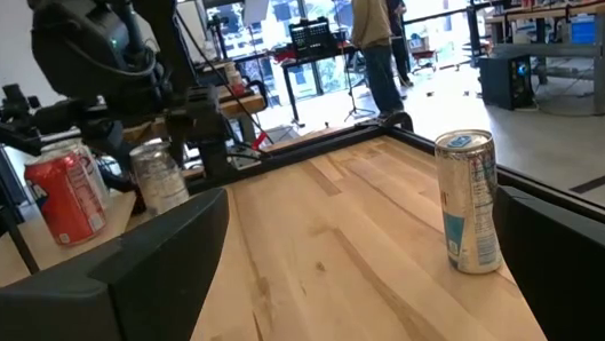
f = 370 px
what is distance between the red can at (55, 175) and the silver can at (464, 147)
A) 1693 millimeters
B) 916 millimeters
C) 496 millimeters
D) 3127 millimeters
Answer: C) 496 millimeters
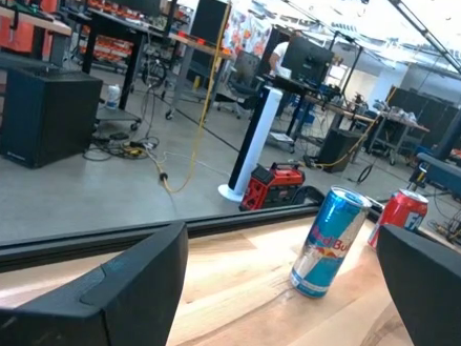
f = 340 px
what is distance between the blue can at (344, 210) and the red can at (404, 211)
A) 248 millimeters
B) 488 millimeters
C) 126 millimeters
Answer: A) 248 millimeters
